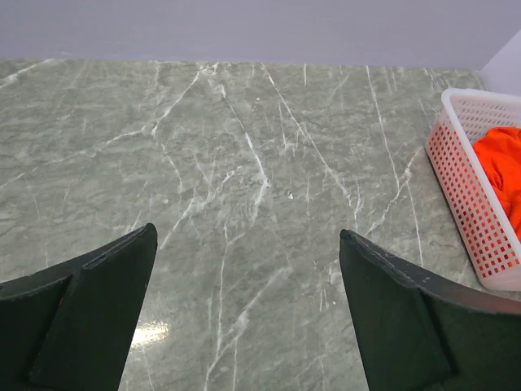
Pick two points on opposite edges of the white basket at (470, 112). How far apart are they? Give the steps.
True size ≈ 29.1 cm
Opposite edges: (473, 90), (473, 265)
Size in the image = 265 − 90 = 175 px
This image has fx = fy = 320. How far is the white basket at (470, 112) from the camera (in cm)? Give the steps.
Distance from the camera = focal length × true size / size in the image = 320 × 29.1 / 175 = 53.2 cm
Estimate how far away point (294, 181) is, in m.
0.488
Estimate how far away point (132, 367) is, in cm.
32.4
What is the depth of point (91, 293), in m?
0.093
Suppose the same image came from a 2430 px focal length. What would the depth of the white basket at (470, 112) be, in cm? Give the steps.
Distance from the camera = focal length × true size / size in the image = 2430 × 29.1 / 175 = 404.1 cm
